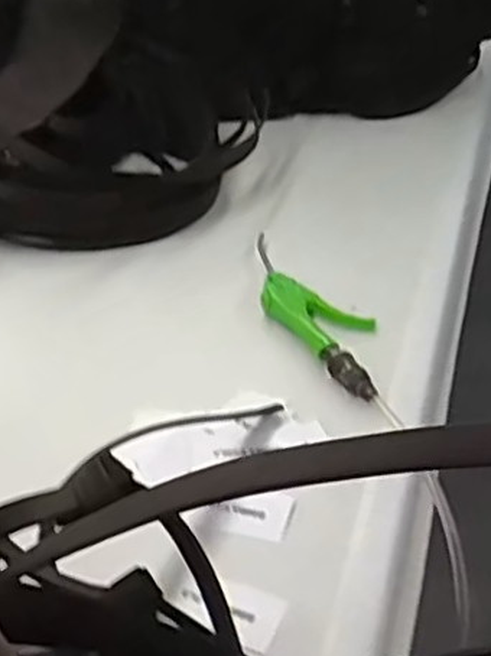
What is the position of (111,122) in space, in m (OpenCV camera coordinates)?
(-0.162, -0.248, 1.010)

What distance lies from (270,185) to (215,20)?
0.233 meters

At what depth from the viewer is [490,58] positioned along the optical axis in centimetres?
142.4

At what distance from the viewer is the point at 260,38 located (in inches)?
42.22

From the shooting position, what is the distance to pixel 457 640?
0.611m

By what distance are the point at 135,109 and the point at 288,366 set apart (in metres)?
0.450

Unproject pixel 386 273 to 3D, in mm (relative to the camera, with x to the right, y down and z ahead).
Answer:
(145, -55, 841)

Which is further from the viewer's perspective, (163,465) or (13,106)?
(13,106)

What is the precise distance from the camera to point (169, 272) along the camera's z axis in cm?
86.1

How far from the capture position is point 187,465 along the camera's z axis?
0.615m

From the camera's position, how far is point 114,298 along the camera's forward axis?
2.688 feet

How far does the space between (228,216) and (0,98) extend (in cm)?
28.3

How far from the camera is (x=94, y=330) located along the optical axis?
30.70 inches

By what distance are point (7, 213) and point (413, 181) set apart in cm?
43.6

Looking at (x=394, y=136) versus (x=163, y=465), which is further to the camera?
(x=394, y=136)

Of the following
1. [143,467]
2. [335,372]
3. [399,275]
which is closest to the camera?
[143,467]

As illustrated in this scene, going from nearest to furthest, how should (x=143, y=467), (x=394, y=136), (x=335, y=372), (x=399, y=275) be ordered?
(x=143, y=467) < (x=335, y=372) < (x=399, y=275) < (x=394, y=136)

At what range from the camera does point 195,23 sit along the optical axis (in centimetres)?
106.8

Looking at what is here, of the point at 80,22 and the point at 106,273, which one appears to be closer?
the point at 106,273

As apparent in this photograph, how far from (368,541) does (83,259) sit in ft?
1.606

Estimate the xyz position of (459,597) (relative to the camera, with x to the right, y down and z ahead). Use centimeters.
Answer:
(16.5, 20.6, 61.0)

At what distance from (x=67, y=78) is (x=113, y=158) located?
0.340ft

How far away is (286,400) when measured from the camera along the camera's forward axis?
671 millimetres
